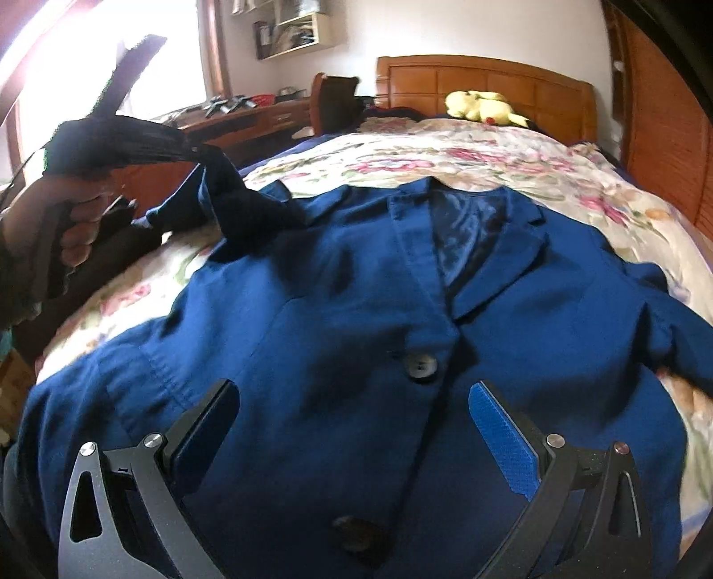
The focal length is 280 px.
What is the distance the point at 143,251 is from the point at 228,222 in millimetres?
259

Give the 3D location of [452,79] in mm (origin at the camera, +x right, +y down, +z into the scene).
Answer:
(592, -1376, 1184)

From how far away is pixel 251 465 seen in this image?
0.390 ft

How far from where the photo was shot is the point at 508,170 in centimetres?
59.5

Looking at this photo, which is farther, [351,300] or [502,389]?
[351,300]

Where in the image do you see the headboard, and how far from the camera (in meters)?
(485, 84), 1.115 meters

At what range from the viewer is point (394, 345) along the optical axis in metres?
0.179

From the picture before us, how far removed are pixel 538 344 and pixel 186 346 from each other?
269mm

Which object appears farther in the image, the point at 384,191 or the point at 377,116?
the point at 377,116

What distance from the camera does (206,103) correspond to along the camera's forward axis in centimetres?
119.1

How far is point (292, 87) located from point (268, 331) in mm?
2314

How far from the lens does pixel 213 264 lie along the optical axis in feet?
0.914

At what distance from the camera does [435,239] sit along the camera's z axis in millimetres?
293

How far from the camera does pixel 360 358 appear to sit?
17.5 centimetres

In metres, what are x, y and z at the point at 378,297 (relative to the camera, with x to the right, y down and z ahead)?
(0.018, -0.006, 0.221)

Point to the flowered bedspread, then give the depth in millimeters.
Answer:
(490, 151), 815 millimeters

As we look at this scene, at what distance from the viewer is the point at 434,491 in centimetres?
10.6

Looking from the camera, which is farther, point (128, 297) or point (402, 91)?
point (402, 91)

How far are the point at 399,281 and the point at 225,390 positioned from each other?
175mm
